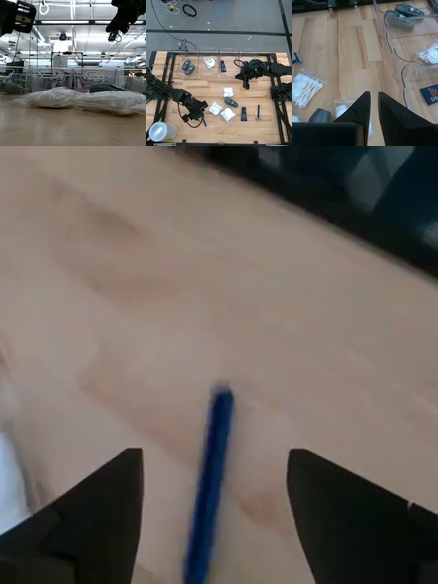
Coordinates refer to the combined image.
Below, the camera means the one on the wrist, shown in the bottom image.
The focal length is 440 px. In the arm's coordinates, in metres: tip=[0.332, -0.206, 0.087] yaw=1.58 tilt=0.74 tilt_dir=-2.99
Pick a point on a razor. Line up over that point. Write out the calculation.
Razor: pixel (203, 493)
Going straight down, the gripper lands at: (229, 516)
Error right in the image ≈ -0.010 m
Error up in the image ≈ 0.010 m
Image right, in the arm's axes = (cos(yaw), sin(yaw)) = (cos(1.58), sin(1.58)) = (-0.009, 1.000)
Image up, in the arm's axes = (-sin(yaw), cos(yaw)) = (-1.000, -0.009)
Move = error right × image right + error up × image up = -0.010 × (-0.009, 1.000) + 0.010 × (-1.000, -0.009) = (-0.010, -0.010) m
Target = tip + move = (0.332, -0.206) + (-0.010, -0.010) = (0.322, -0.216) m
Distance to move = √((-0.010)² + (-0.010)²) = 0.014 m
Lined up before the move (within 0.02 m)? 0.014 < 0.02, so yes
